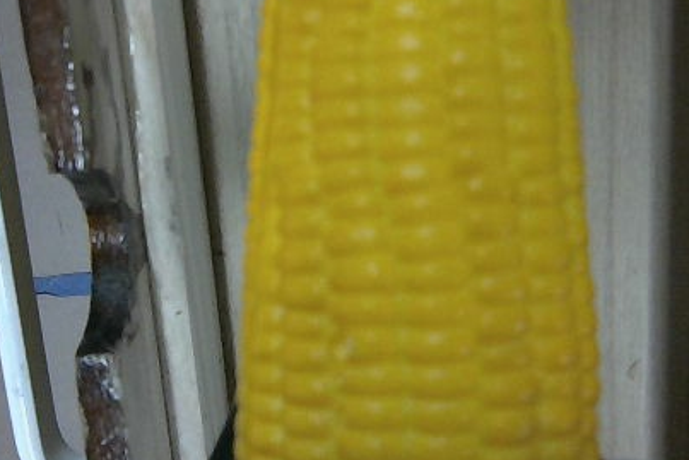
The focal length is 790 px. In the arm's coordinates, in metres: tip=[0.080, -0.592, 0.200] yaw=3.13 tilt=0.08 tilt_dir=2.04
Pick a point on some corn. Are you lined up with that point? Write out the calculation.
Corn: pixel (419, 358)
Where the gripper would land: (335, 186)
Gap right in the image ≈ -0.001 m
Gap up in the image ≈ 0.038 m, ignoring height (the point only appears below the landing spot because of the viewpoint)
Image right, in the arm's axes = (cos(yaw), sin(yaw)) = (cos(3.13), sin(3.13)) = (-1.000, 0.012)
Image up, in the arm's axes = (-sin(yaw), cos(yaw)) = (-0.012, -1.000)
Move = gap right × image right + gap up × image up = -0.001 × (-1.000, 0.012) + 0.038 × (-0.012, -1.000) = (0.001, -0.038) m
New position = tip + move = (0.080, -0.592) + (0.001, -0.038) = (0.081, -0.630) m
Distance to move = √(0.001² + (-0.038)²) = 0.038 m
Lined up (within 0.02 m)? 0.038 ≥ 0.02, so no
